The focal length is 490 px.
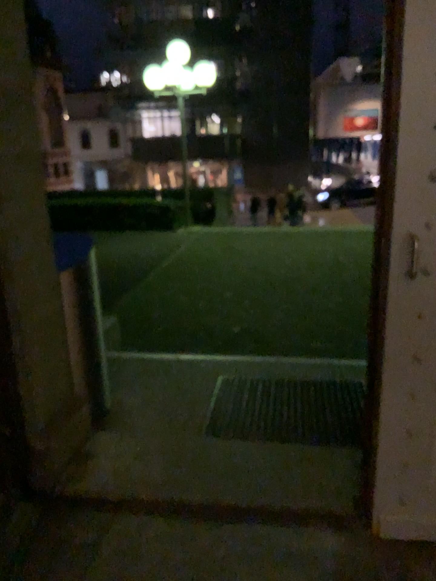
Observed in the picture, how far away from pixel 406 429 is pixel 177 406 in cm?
150

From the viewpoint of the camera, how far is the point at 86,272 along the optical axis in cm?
260

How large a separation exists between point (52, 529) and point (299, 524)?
101 centimetres

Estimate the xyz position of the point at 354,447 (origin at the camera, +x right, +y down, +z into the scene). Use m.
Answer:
(0.69, 0.82, 2.48)

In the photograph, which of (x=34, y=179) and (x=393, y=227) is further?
(x=34, y=179)

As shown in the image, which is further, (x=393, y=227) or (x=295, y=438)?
(x=295, y=438)

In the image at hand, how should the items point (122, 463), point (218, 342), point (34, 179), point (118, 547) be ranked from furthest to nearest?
point (218, 342) > point (122, 463) > point (34, 179) > point (118, 547)

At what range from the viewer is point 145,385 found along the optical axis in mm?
3252

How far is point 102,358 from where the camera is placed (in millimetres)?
2914

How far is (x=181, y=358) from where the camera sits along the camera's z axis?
3.78 m

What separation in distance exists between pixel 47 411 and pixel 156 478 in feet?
1.96

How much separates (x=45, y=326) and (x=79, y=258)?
0.42 meters

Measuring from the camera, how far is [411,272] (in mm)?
1611

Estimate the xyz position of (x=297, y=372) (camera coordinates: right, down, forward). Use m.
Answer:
(0.55, 0.60, 3.37)

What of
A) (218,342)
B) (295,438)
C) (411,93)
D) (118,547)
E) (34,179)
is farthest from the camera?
(218,342)

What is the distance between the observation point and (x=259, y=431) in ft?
8.59

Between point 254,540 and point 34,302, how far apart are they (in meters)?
1.35

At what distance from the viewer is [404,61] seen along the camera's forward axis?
1.50 meters

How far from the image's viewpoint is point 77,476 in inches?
90.4

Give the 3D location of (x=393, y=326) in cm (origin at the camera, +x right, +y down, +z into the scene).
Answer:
(61, 15, 170)

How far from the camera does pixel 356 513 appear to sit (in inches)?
79.2

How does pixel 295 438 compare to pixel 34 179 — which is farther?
pixel 295 438

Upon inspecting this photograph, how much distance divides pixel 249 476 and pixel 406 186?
1452 millimetres
